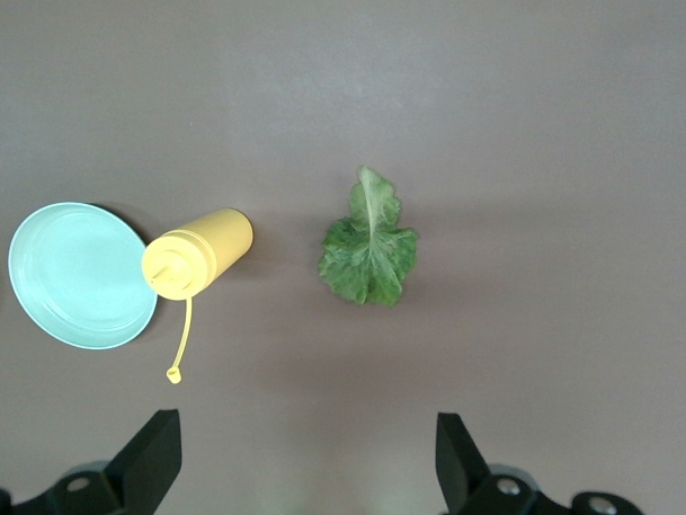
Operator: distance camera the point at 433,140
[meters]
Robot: About 0.510 m.
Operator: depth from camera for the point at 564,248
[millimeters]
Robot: About 531 mm.
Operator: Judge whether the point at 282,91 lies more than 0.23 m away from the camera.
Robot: Yes.
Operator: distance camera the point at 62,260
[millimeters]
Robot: About 574 mm.
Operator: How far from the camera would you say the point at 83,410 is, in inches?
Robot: About 25.2 in.
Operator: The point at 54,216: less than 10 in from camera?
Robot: No.
